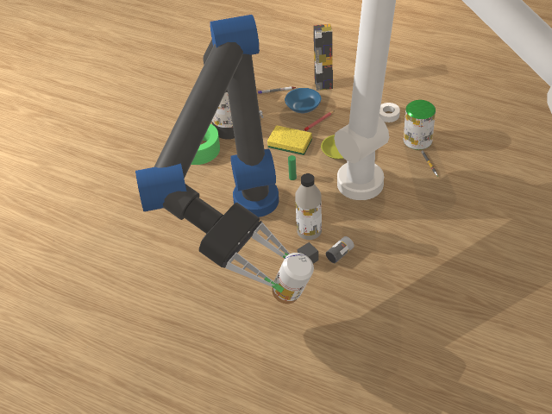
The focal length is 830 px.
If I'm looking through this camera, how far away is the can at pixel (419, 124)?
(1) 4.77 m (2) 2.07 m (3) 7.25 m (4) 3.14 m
(2)
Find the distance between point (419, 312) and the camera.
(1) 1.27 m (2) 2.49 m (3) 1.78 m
(3)
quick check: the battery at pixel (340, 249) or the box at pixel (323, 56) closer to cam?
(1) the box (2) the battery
(2)
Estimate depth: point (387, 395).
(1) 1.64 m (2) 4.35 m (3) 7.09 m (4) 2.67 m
(1)
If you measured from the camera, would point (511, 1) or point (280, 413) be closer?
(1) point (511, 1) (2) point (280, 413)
(1)
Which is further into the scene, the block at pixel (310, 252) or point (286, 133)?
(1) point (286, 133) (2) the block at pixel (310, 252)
(1)
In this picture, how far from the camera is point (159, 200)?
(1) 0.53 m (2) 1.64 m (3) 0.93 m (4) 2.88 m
(2)
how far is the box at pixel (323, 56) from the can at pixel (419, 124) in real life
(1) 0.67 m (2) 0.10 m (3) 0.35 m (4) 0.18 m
(3)
